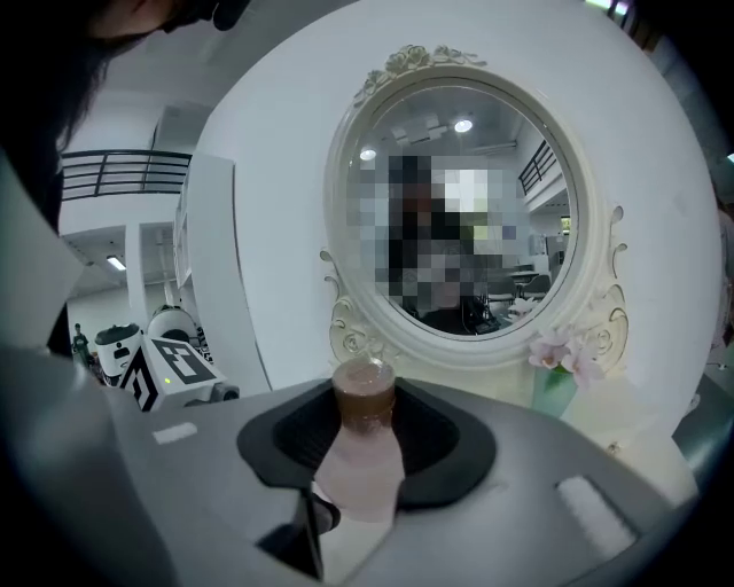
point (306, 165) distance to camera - 0.395 metres
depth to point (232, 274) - 0.751 metres
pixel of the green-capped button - Can't see any green-capped button
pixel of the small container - (365, 397)
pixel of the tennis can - Not in this picture
